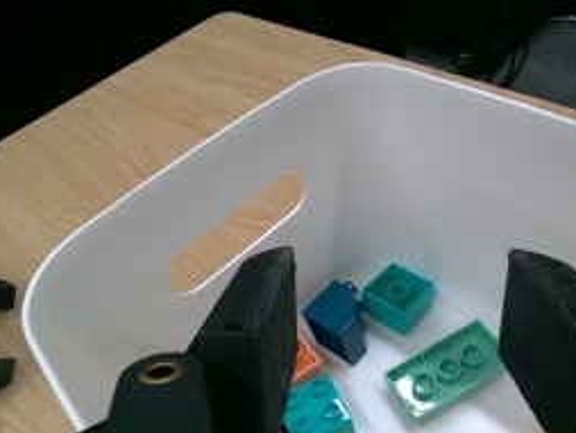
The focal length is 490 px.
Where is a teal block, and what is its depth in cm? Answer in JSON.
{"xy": [450, 370], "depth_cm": 26.9}
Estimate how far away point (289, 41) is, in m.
0.566
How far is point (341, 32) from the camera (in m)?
1.150
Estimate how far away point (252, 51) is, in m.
0.565
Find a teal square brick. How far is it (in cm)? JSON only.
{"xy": [318, 422], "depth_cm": 24.9}
